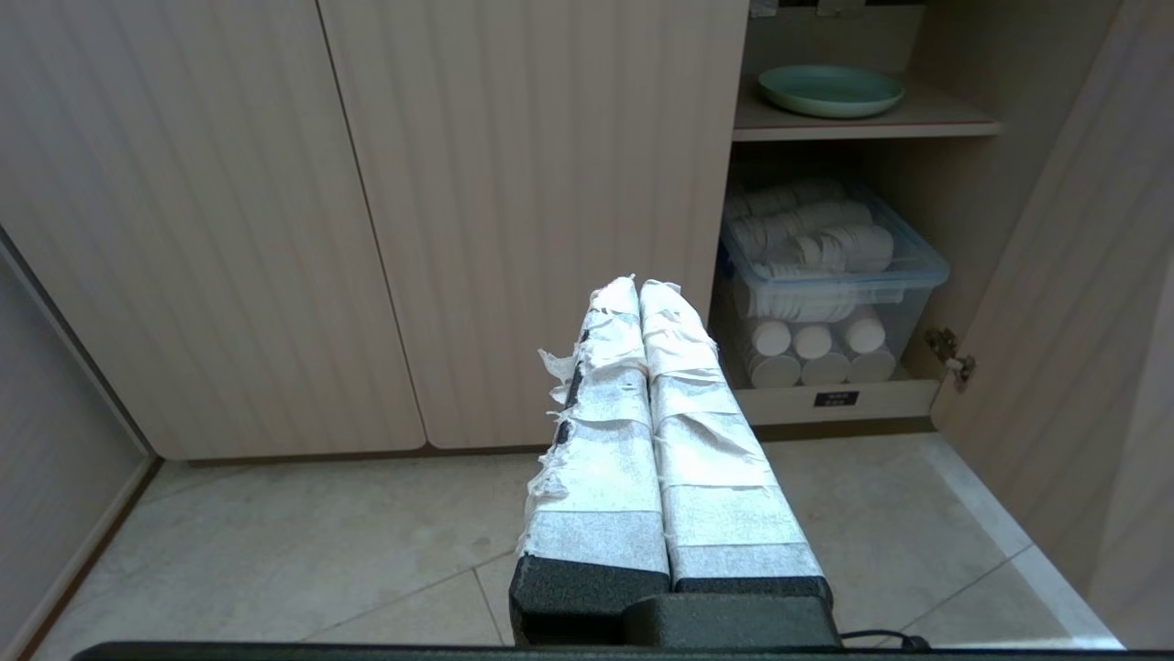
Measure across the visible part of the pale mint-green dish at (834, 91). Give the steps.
True size: about 20.2 cm
Endpoints: (762, 91), (903, 91)
Size in the image = 903 - 762 = 141 px
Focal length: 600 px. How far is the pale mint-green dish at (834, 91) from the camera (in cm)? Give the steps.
Depth = focal length * true size / size in the image = 600 * 20.2 / 141 = 86.0 cm
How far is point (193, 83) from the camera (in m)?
0.602
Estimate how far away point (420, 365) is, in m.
0.851
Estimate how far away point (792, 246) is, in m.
0.965
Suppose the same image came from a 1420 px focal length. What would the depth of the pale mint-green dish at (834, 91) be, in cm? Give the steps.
Depth = focal length * true size / size in the image = 1420 * 20.2 / 141 = 203.4 cm
